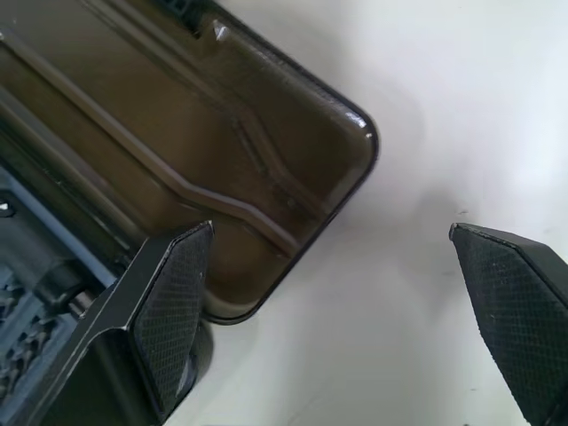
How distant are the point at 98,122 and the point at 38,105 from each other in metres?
0.03

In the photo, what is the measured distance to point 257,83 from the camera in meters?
0.11

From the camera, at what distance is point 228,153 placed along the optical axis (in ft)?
0.37

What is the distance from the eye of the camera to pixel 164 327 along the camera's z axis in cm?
6.8

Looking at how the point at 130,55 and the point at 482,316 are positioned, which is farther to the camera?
the point at 130,55

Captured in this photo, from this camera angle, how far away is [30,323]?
0.390ft

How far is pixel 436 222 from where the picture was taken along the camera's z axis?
0.11 metres

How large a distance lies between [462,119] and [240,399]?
11.7 centimetres

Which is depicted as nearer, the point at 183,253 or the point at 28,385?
the point at 183,253

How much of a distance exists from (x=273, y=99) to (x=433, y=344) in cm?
9.1

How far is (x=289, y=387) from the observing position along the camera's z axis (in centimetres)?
11.7

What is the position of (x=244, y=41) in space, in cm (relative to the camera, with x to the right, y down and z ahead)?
(-1.1, -5.5, 11.2)

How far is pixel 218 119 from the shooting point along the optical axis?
11.3cm

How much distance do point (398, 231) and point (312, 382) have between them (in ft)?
0.19

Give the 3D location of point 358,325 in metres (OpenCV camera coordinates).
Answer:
(0.025, 0.036, 0.112)

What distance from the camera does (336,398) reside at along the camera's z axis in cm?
11.4

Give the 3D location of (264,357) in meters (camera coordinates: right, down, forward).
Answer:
(-0.005, 0.048, 0.117)

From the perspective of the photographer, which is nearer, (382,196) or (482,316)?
(482,316)

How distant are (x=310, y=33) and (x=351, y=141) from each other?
0.127ft

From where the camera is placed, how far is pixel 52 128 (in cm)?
12.5
